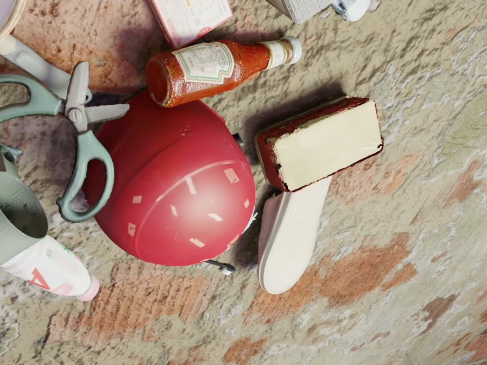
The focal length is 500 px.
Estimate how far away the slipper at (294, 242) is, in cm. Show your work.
Edges: (331, 176), (266, 291)
Actual size across the line of sight ≈ 21.8 cm
Size in pixels = √((331 − 266)² + (291 − 176)²) = 132 px
Depth = focal length × actual size ÷ size in pixels = 500 × 21.8 ÷ 132 = 82.6 cm
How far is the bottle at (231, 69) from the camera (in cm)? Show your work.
Edges: (146, 84), (302, 48)
Actual size across the line of sight ≈ 18.5 cm
Size in pixels = √((302 − 146)² + (84 − 48)²) = 160 px
Depth = focal length × actual size ÷ size in pixels = 500 × 18.5 ÷ 160 = 57.8 cm
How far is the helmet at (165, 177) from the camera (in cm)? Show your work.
Edges: (146, 90), (146, 261)
Actual size across the line of sight ≈ 20.7 cm
Size in pixels = 261 − 90 = 171 px
Depth = focal length × actual size ÷ size in pixels = 500 × 20.7 ÷ 171 = 60.5 cm
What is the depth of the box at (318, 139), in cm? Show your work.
Edges: (262, 168), (378, 118)
Actual size across the line of sight ≈ 17.7 cm
Size in pixels = √((378 − 262)² + (168 − 118)²) = 126 px
Depth = focal length × actual size ÷ size in pixels = 500 × 17.7 ÷ 126 = 70.2 cm
